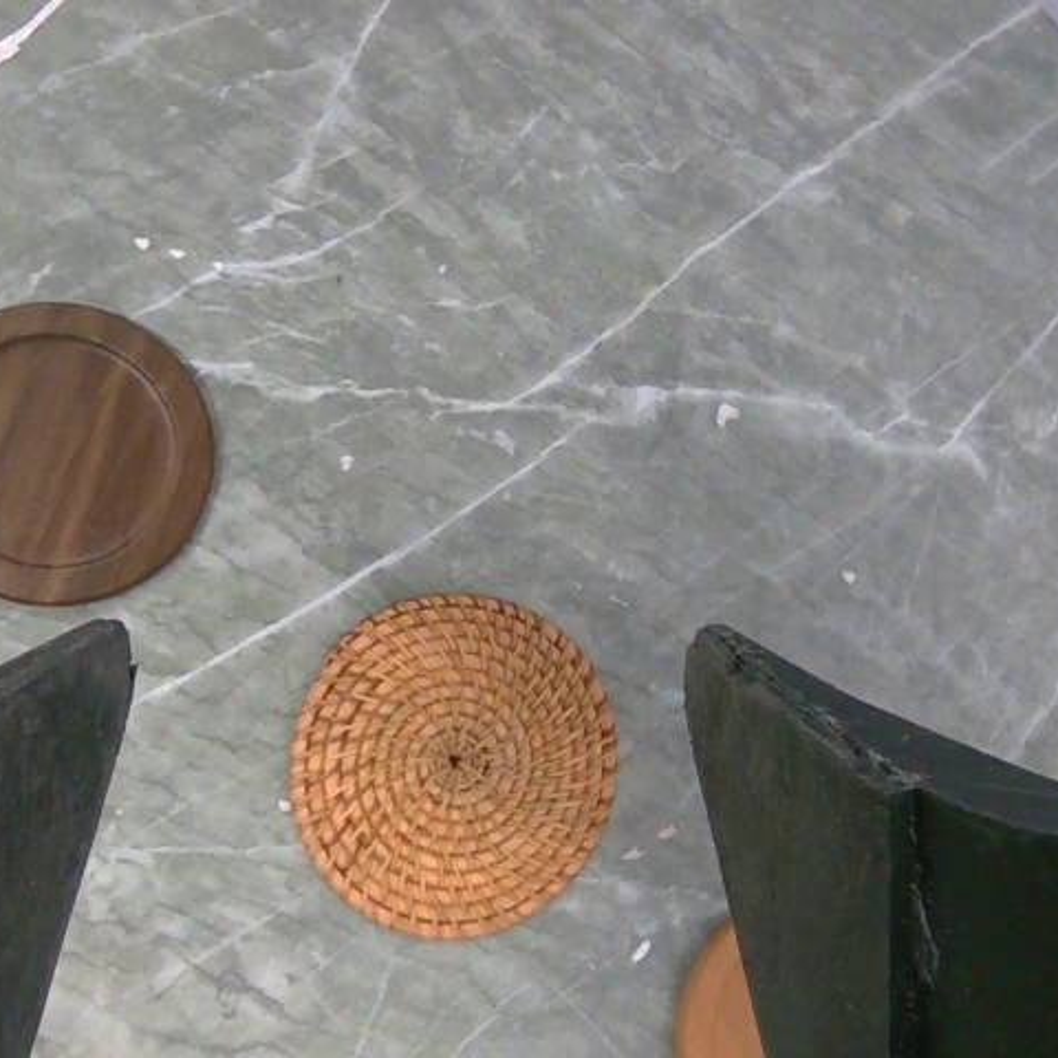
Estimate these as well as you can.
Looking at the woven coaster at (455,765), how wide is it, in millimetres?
106mm
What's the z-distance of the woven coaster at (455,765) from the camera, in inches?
11.9in
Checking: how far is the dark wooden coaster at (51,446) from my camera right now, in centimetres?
28.0cm
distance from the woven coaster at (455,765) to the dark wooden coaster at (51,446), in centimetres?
15.6cm
